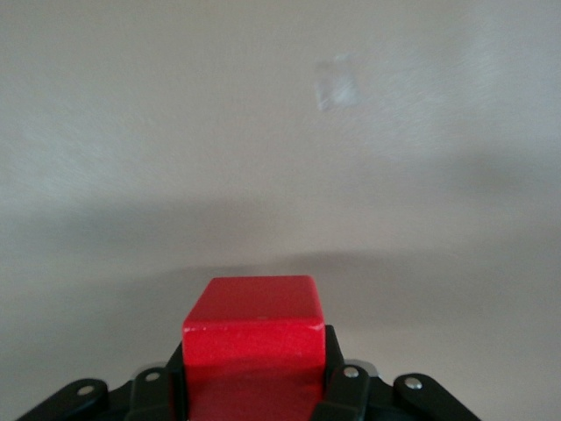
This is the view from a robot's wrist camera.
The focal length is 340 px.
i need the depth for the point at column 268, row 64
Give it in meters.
0.198 m

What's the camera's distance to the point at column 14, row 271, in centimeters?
21.3 cm

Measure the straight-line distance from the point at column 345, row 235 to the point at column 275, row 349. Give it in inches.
4.4 in

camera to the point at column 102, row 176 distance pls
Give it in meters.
0.205 m

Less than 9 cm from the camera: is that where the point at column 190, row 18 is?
no

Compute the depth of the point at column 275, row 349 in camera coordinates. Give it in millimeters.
114 mm

